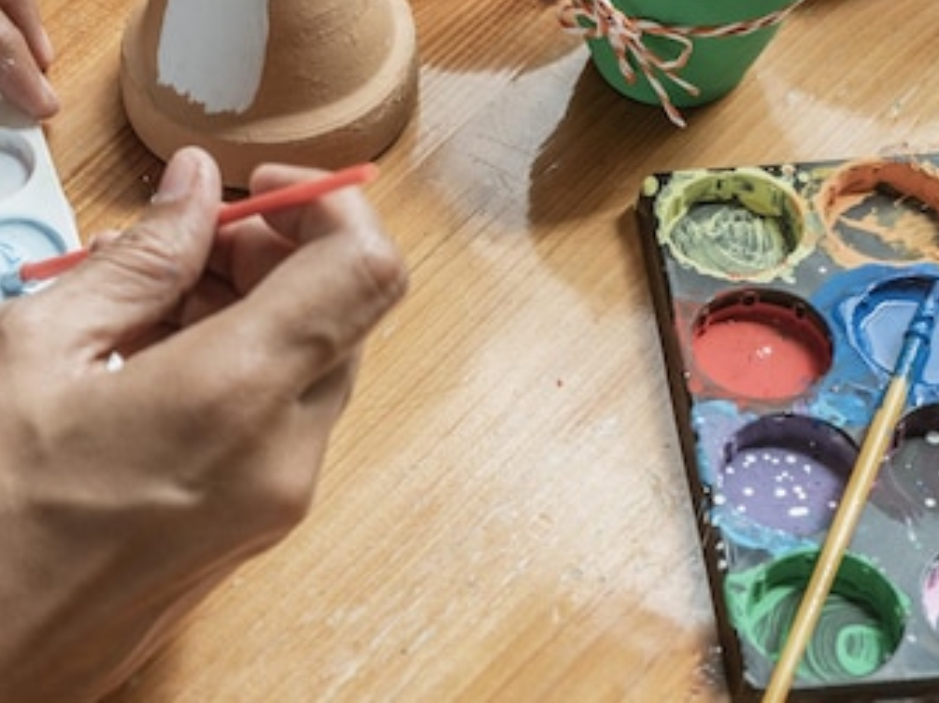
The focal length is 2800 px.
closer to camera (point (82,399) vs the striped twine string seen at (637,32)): point (82,399)
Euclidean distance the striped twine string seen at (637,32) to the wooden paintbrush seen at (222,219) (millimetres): 143
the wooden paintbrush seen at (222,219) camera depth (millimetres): 629
